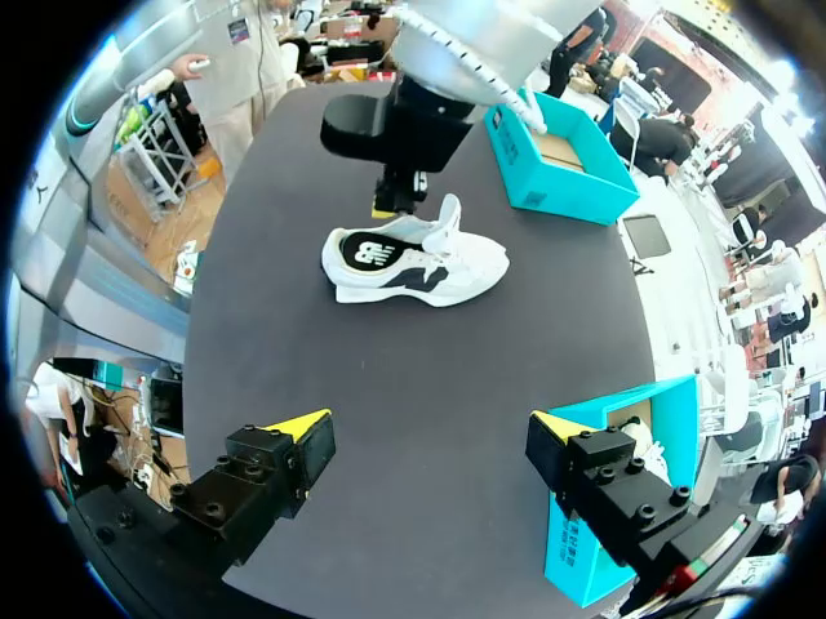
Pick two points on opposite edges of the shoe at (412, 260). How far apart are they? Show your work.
Real size ≈ 24.0 cm
Edge pixels: (336, 284), (487, 238)
Size in the image = √((487 − 336)² + (284 − 238)²) = 158 px
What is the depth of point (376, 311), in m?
0.420
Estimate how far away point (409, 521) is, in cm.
32.9
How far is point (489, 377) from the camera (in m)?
0.415
